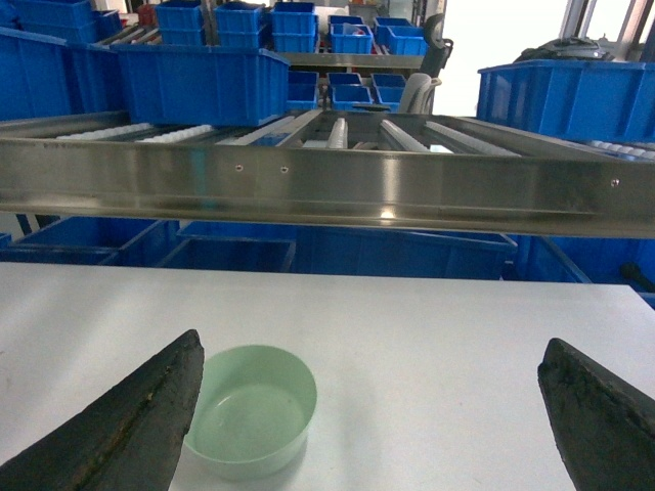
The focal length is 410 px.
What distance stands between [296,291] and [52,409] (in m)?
0.292

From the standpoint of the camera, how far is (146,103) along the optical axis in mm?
964

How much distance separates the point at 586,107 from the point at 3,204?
45.83 inches

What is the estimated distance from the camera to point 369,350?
460 millimetres

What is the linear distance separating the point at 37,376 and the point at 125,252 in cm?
85.1

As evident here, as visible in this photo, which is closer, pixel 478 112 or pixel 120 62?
pixel 120 62

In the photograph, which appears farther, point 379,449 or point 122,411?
point 379,449

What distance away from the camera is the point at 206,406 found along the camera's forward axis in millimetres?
376

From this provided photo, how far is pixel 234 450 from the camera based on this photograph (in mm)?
346

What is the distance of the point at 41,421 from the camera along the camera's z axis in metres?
0.371

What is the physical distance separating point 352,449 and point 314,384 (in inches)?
2.58

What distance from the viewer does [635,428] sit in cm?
7.2

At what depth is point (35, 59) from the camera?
805 millimetres

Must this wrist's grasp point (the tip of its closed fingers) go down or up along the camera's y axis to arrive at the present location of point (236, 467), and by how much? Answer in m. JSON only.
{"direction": "down", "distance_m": 0.136}

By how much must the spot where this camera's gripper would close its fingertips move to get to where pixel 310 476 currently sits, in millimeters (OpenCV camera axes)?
(-30, 158, 230)

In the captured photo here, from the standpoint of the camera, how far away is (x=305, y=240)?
88.4 centimetres

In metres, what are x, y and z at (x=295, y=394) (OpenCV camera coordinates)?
(-0.039, 0.134, 0.391)

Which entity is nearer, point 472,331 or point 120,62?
point 472,331

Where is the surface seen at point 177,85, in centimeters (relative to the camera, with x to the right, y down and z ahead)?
(-36.8, -39.4, 94.3)

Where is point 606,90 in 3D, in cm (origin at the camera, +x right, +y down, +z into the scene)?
(63.1, -38.5, 94.8)

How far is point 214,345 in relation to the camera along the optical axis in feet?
1.504

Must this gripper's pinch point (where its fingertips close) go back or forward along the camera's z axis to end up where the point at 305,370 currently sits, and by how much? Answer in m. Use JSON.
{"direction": "forward", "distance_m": 0.273}

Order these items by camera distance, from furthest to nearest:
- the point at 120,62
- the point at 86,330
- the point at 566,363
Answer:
the point at 120,62 > the point at 86,330 > the point at 566,363

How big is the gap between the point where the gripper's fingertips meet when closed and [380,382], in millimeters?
340

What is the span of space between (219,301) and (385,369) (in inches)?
9.15

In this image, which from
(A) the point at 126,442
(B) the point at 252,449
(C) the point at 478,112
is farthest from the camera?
(C) the point at 478,112

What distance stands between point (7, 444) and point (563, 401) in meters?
0.444
